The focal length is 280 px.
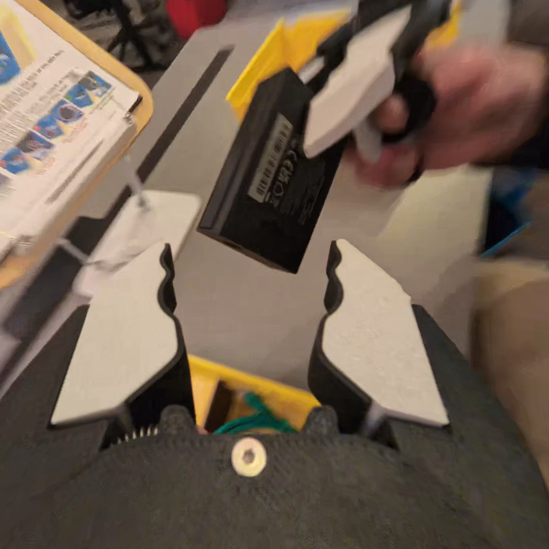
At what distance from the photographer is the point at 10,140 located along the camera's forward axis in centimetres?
28.7

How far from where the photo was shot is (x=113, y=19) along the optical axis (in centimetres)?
311.5

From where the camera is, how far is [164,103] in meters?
0.669

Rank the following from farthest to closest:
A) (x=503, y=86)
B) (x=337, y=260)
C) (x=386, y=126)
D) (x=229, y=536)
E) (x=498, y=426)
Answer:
(x=503, y=86), (x=386, y=126), (x=337, y=260), (x=498, y=426), (x=229, y=536)

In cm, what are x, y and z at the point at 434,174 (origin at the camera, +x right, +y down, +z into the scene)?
(22.6, -14.5, 41.6)

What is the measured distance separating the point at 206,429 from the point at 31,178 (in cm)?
33.6

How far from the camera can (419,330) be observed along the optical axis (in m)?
0.083

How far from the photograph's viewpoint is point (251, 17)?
222.6 centimetres

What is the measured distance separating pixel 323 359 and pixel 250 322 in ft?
1.015

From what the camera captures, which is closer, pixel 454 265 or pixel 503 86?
pixel 503 86

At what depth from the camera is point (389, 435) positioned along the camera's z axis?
60 mm

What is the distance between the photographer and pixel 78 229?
53.3 centimetres

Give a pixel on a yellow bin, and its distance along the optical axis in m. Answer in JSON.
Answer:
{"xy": [278, 388], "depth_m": 0.236}

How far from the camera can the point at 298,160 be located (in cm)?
13.5

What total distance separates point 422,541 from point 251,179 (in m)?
0.115

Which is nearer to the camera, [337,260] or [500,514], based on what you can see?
[500,514]

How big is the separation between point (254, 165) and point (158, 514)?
0.377ft

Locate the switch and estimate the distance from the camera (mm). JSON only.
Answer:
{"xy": [253, 204], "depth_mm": 123}

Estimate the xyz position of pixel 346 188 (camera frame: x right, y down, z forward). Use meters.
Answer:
(0.108, -0.135, 0.438)

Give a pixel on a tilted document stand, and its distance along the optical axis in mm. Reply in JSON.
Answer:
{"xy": [26, 132], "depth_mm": 295}
